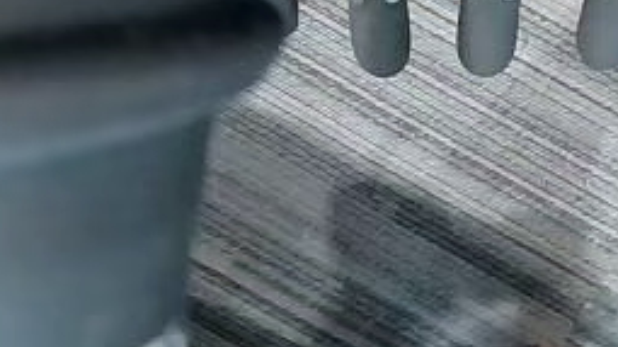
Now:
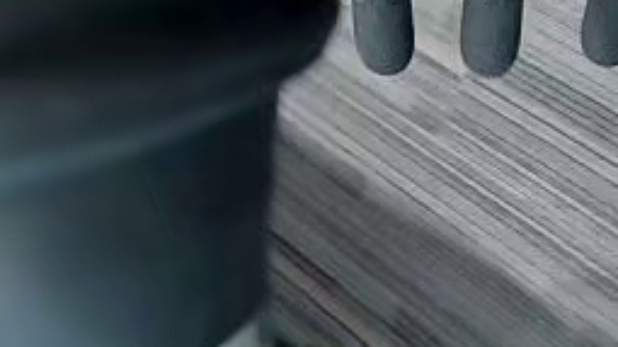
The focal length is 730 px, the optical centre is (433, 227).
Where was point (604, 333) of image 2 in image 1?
[403, 178]
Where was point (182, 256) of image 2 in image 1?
on the gripper
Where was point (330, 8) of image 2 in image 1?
on the gripper
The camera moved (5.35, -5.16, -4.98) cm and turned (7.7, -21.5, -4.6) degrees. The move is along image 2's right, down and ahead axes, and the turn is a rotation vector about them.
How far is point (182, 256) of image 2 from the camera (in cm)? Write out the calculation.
Match in image 1: it moves with the camera, so can't triangulate
Estimated depth ≈ 6.3 cm
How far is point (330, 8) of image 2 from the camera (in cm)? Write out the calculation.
Match in image 1: it moves with the camera, so can't triangulate
Estimated depth ≈ 6.5 cm
